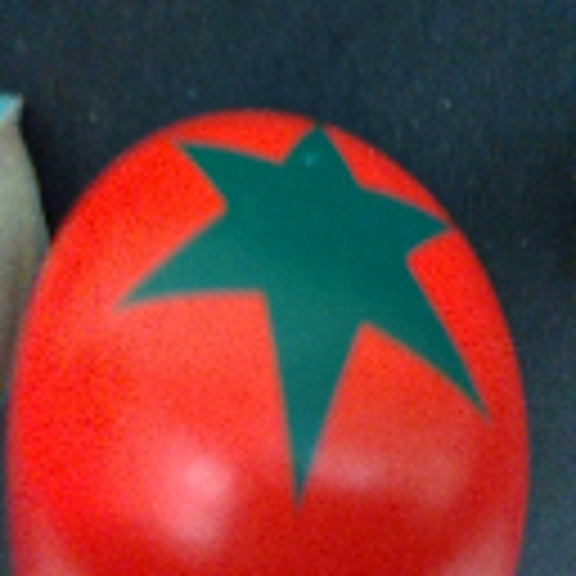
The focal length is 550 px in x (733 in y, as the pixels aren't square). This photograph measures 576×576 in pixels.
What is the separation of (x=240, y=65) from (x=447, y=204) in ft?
0.091

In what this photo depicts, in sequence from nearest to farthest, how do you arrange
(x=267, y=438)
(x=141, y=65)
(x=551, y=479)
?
(x=267, y=438) < (x=141, y=65) < (x=551, y=479)

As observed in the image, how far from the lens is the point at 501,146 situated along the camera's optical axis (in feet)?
0.210

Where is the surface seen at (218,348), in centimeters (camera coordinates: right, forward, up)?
(-0.4, 3.5, -0.3)

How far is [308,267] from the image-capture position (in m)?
0.038

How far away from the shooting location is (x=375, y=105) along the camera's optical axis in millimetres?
62

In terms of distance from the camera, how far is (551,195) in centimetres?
6.6

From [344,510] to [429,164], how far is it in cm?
4.0

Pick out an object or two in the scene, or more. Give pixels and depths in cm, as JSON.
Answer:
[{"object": "tomato", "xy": [267, 362], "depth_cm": 3.4}]

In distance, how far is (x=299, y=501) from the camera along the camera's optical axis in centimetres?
3.3

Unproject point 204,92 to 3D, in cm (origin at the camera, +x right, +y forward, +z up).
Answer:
(-0.9, 6.2, 1.7)

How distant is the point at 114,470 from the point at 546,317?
0.060 m

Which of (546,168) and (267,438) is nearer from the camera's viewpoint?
(267,438)

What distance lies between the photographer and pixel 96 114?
63 mm

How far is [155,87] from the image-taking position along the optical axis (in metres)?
0.062

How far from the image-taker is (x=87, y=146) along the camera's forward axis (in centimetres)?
6.5

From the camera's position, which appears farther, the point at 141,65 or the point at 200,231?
the point at 141,65

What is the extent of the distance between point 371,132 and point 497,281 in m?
0.023
